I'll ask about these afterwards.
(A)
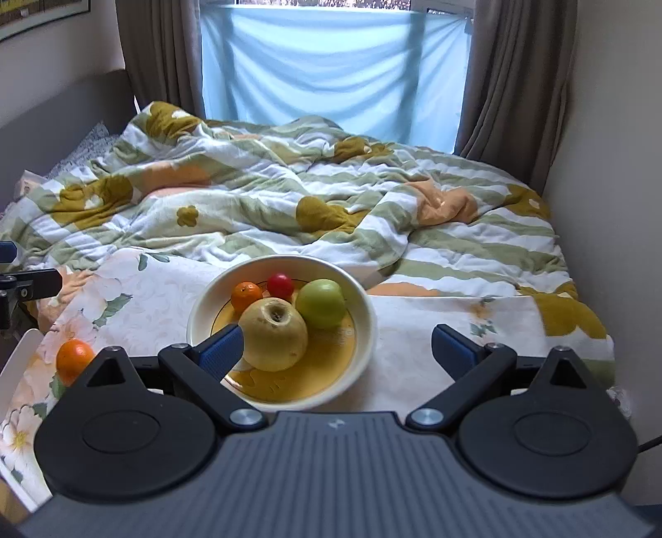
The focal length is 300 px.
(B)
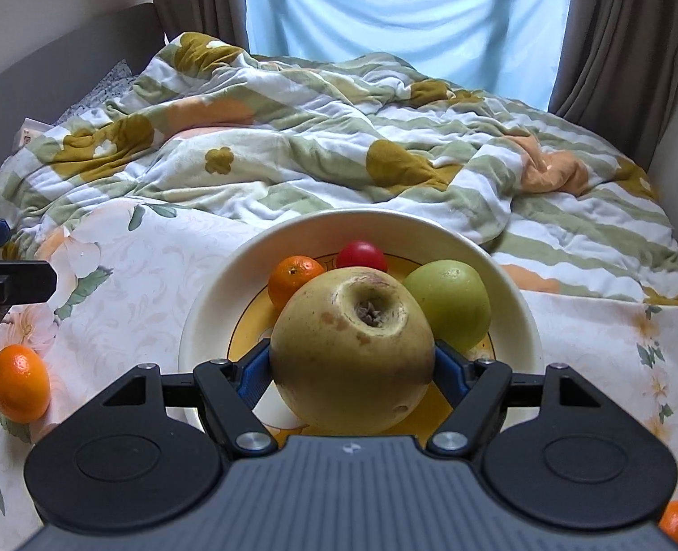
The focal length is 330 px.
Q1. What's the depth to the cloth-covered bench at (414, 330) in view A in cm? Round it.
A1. ~34 centimetres

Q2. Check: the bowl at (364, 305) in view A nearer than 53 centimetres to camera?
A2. yes

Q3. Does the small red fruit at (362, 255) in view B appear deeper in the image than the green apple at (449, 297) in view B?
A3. yes

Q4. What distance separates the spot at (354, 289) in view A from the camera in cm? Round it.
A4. ~34 centimetres

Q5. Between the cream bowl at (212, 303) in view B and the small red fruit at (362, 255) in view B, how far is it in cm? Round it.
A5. ~9 centimetres

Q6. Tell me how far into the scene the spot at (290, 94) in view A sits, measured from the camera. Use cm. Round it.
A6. ~135 centimetres

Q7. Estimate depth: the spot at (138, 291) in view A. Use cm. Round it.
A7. ~36 centimetres

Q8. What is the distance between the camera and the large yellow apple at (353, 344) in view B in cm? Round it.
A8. ~10 centimetres

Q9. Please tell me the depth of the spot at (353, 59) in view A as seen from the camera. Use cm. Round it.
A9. ~119 centimetres

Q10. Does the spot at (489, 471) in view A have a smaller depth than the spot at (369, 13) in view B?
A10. yes

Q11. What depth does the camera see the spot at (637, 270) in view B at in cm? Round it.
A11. ~44 centimetres

